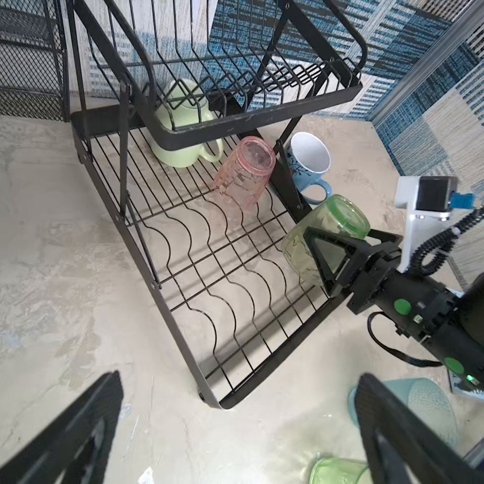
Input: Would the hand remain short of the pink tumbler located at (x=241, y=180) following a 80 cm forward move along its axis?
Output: no
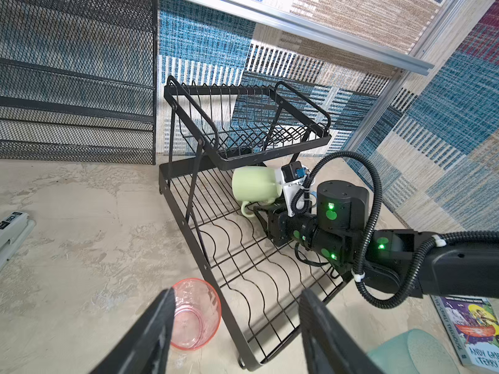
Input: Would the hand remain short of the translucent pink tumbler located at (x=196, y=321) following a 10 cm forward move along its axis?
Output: yes
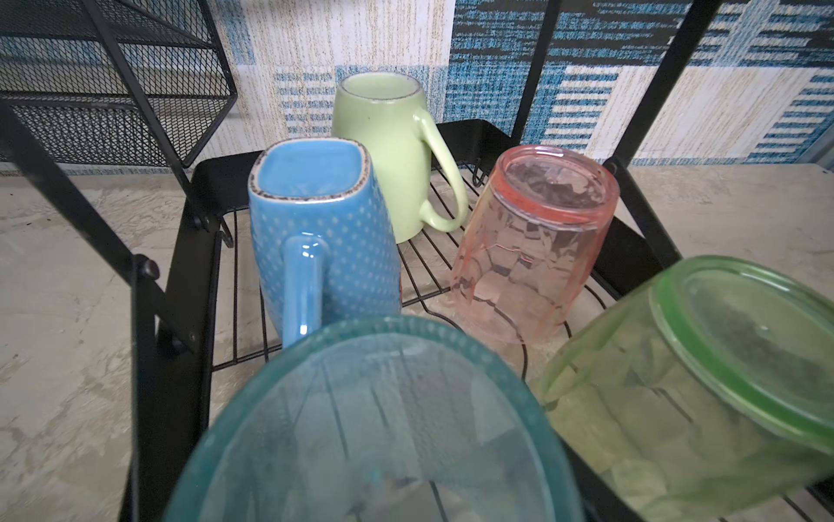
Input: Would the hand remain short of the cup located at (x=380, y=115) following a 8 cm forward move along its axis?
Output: yes
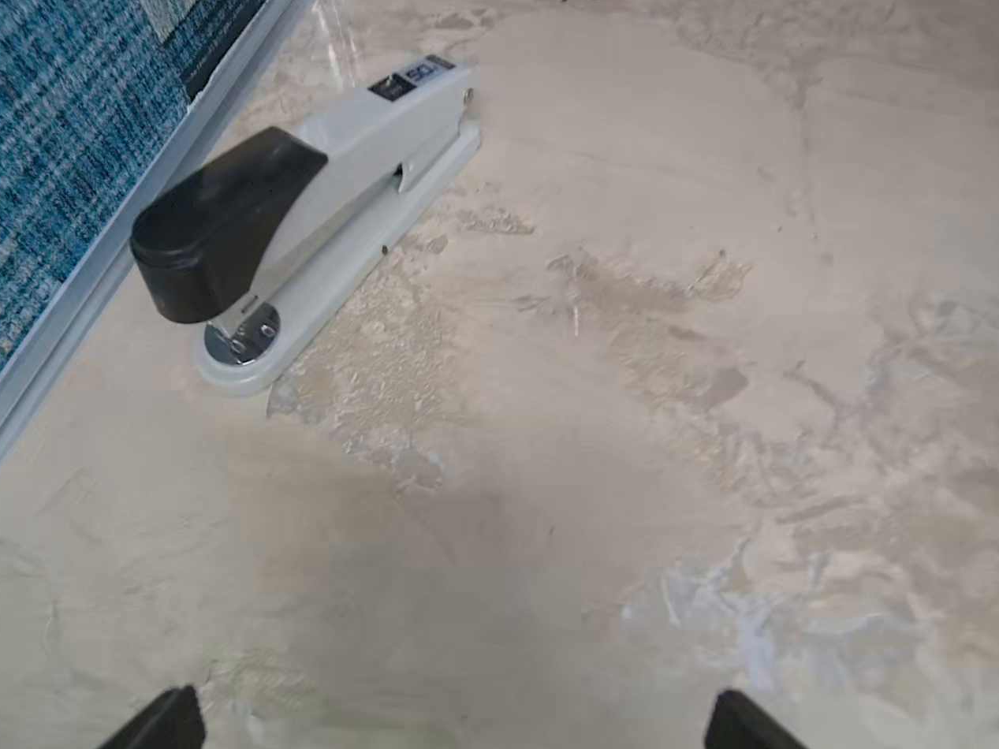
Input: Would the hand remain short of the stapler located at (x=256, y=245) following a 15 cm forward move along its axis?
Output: no
